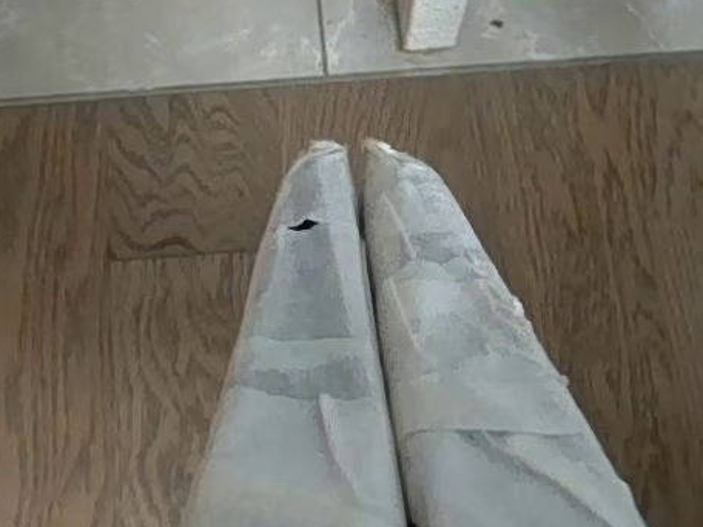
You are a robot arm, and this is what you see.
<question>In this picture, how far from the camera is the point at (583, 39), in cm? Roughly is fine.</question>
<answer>Roughly 79 cm.</answer>
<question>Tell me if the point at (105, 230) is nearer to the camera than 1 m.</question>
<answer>Yes.</answer>
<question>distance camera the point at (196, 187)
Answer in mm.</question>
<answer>741 mm.</answer>
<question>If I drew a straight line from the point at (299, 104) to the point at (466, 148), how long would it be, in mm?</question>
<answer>approx 130 mm</answer>
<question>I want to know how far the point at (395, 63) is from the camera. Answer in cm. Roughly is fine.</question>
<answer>The camera is 78 cm from the point at (395, 63).</answer>
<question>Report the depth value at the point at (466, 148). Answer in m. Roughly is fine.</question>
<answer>Its depth is about 0.76 m.</answer>
